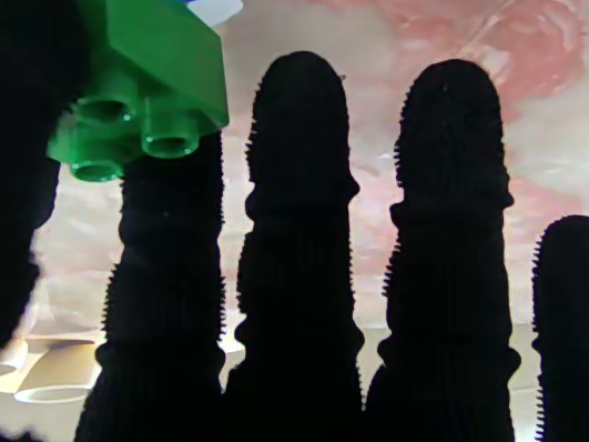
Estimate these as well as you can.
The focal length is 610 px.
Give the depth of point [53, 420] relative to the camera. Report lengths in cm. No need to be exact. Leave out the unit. 63
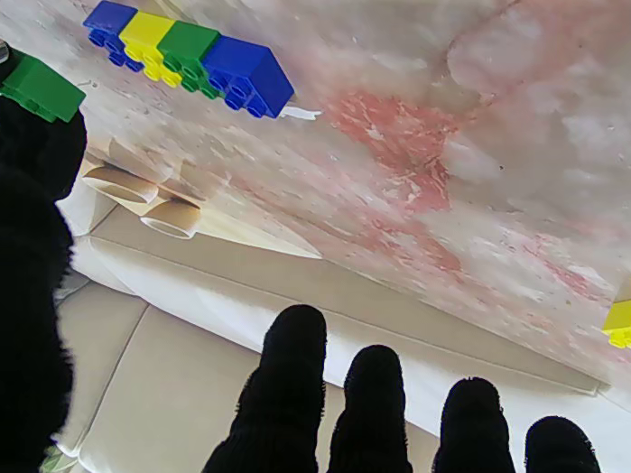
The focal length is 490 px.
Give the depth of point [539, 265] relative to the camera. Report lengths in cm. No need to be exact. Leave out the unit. 29
